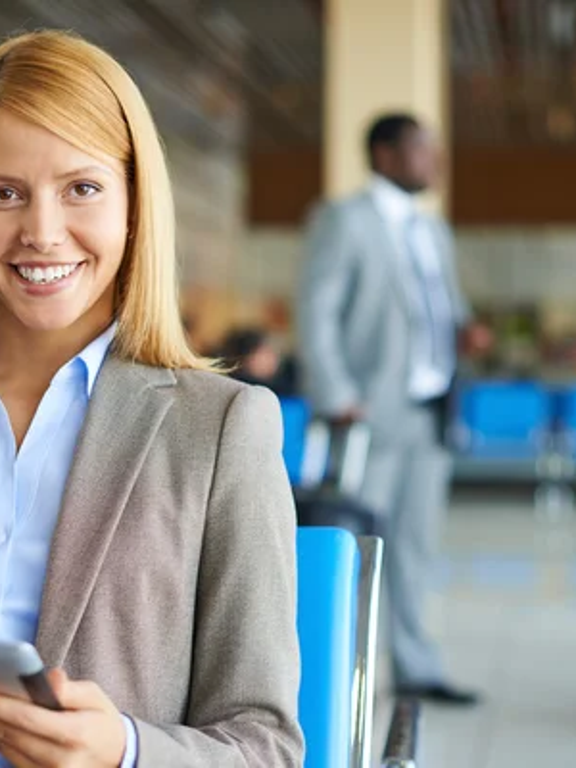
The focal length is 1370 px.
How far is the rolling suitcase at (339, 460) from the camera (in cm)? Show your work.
Edge pixels: (355, 422), (355, 534)
Physical size ~ 33.6 cm
Apparent size = 534 - 422 = 112 px
Distance from the camera = focal length * physical size / apparent size = 1370 * 33.6 / 112 = 411.0 cm
